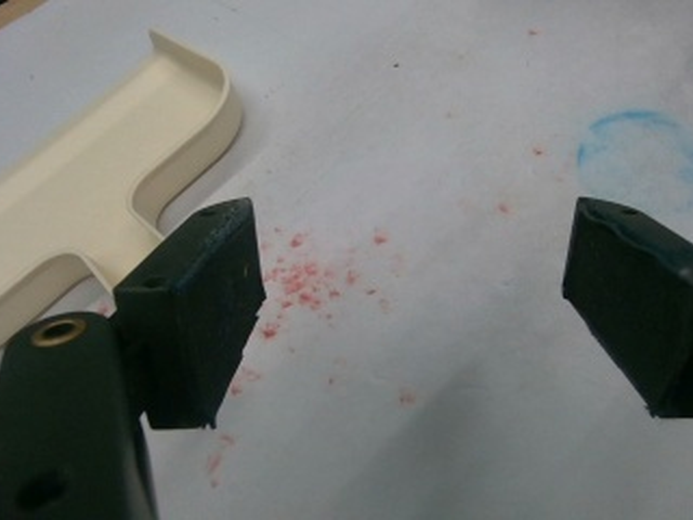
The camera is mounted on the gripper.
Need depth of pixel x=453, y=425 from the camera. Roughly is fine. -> Roughly 132 mm.
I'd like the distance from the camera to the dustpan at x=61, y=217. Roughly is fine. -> 223 mm.
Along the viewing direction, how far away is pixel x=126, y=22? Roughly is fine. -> About 306 mm from the camera.
